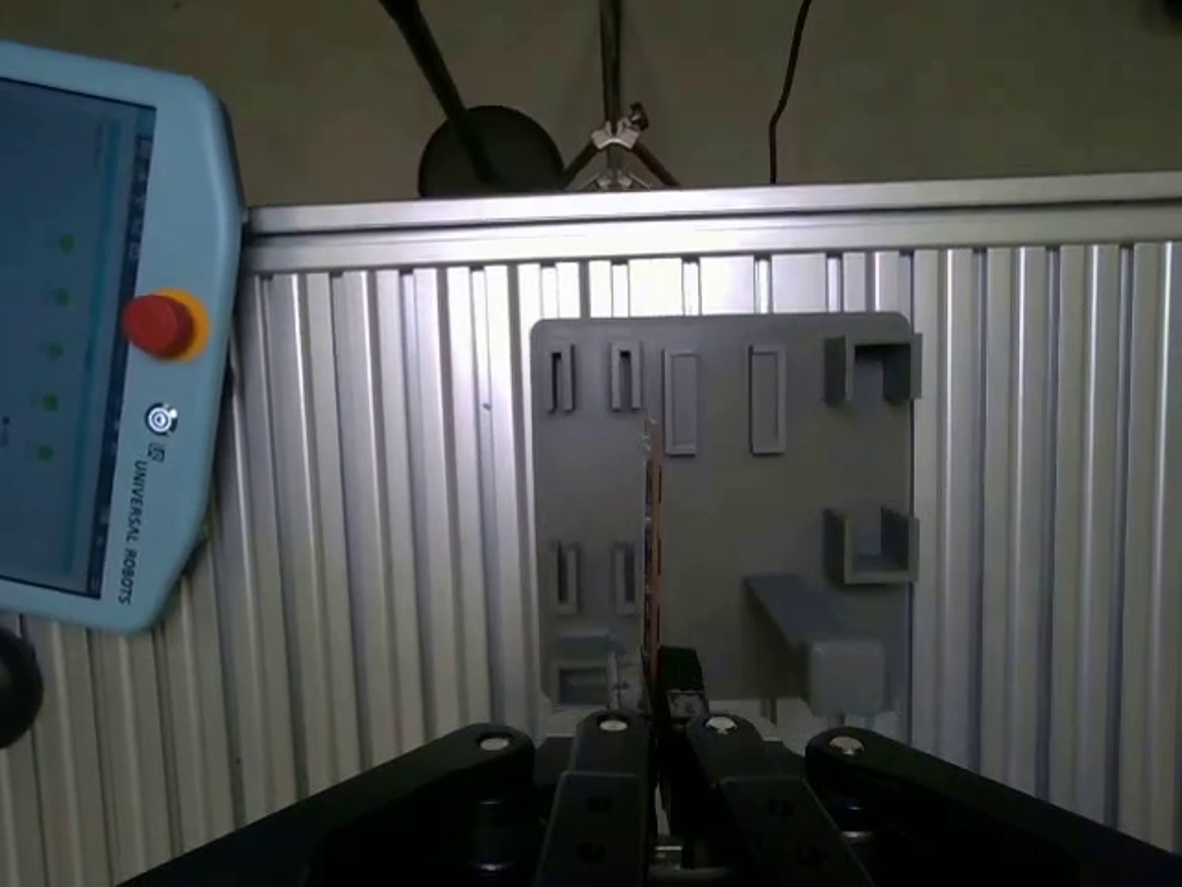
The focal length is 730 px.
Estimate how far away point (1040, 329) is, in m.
0.398
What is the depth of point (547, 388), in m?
0.381
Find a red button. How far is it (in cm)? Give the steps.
Location: (157, 322)
Edge pixels: (158, 294), (158, 357)
Span in the image = 357 - 294 = 63 px
Physical span ≈ 3.0 cm
Distance = focal length * physical span / span in the image = 730 * 3.0 / 63 = 34.8 cm
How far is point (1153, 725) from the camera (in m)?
0.414
